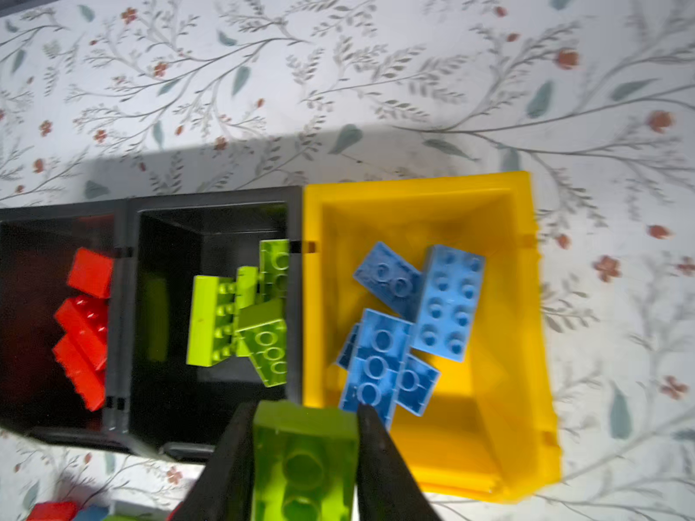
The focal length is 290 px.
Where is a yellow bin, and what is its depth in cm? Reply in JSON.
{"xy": [480, 449], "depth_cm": 19.2}
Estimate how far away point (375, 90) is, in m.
0.25
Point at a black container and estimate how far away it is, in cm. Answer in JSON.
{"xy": [196, 234], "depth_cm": 25.5}
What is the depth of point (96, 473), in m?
0.27
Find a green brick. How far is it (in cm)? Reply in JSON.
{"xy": [306, 442], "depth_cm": 7.5}
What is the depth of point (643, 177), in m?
0.21
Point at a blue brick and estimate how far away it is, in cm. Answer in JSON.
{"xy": [448, 301], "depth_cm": 18.2}
